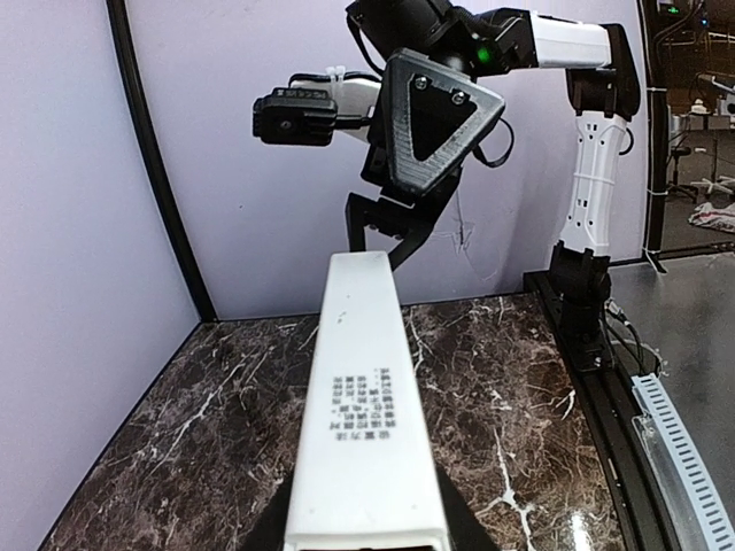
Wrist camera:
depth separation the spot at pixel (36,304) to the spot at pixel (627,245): 0.23 m
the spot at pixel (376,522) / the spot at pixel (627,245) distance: 0.85 m
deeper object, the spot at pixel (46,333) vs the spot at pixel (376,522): the spot at pixel (46,333)
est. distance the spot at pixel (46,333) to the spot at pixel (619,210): 1.04 m
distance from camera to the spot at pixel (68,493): 0.43 m
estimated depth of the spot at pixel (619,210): 0.66 m
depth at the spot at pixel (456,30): 0.27 m
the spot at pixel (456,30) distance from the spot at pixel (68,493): 0.76 m
